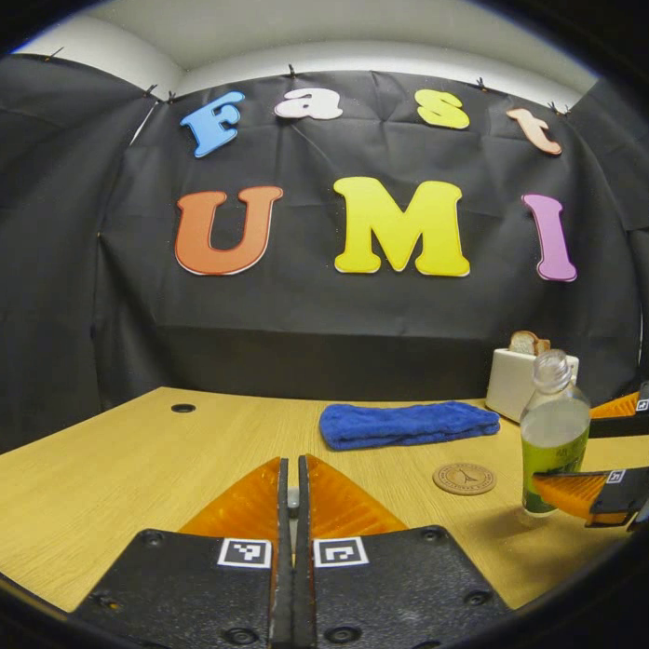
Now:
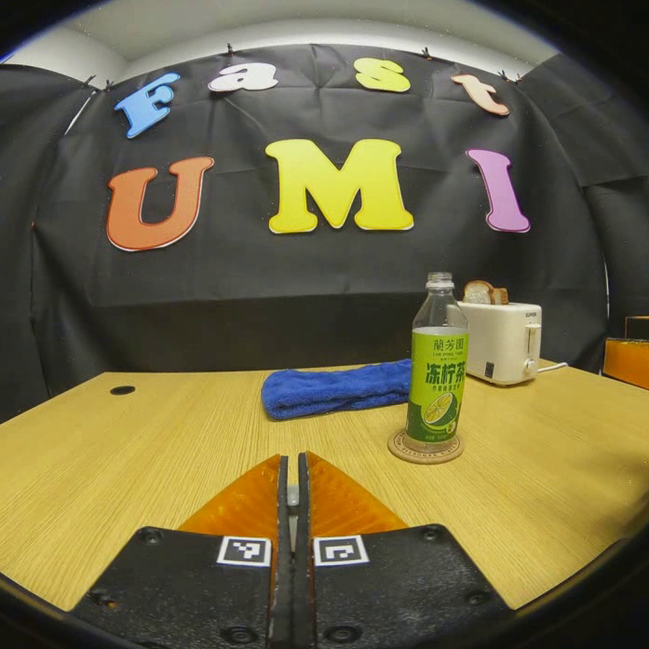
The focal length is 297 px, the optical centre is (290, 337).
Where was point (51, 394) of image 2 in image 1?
[107, 405]
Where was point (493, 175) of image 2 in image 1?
[546, 222]
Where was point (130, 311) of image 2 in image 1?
[194, 333]
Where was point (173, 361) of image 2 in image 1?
[232, 384]
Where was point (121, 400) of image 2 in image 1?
[181, 418]
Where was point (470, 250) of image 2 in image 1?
[520, 298]
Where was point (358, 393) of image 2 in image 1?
[410, 431]
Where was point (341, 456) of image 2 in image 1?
[393, 485]
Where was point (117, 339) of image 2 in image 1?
[179, 359]
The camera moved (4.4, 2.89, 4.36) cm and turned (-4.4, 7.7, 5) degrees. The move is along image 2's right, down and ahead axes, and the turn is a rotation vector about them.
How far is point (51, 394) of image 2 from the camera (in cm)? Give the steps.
In image 1: (107, 405)
Lens distortion: too large to triangulate
Depth ≈ 65.9 cm
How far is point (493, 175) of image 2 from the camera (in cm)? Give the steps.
In image 1: (546, 222)
Lens distortion: too large to triangulate
Depth ≈ 52.9 cm
